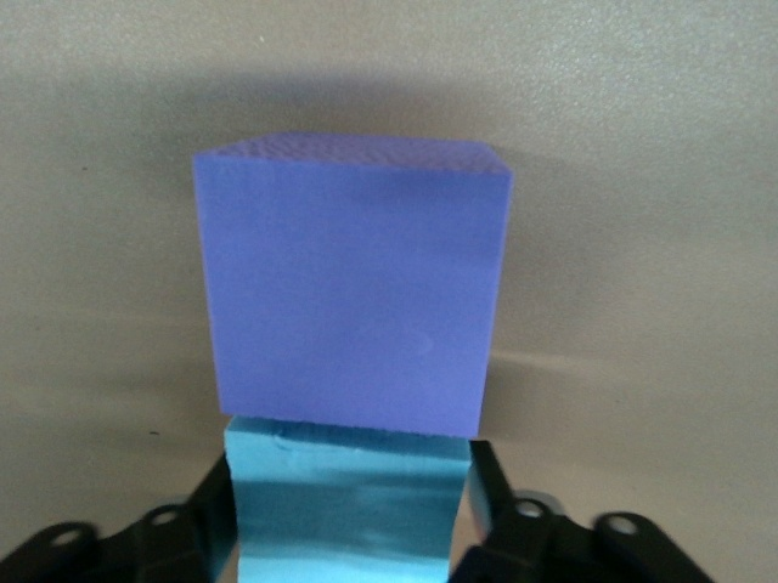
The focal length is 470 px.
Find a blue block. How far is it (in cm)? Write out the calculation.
Location: (342, 504)
Opposite edges: (236, 500), (458, 500)
Size in the image = 458 - 236 = 222 px
Actual size ≈ 5.9 cm
Depth = focal length × actual size / size in the image = 470 × 5.9 / 222 = 12.5 cm
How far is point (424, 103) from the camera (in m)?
0.135
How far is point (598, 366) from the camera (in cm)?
16.4
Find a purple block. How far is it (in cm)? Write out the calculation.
Location: (353, 248)
Opposite edges: (204, 266), (496, 292)
Size in the image = √((496 - 204)² + (292 - 266)²) = 293 px
Actual size ≈ 5.9 cm
Depth = focal length × actual size / size in the image = 470 × 5.9 / 293 = 9.5 cm
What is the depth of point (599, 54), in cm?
12.7
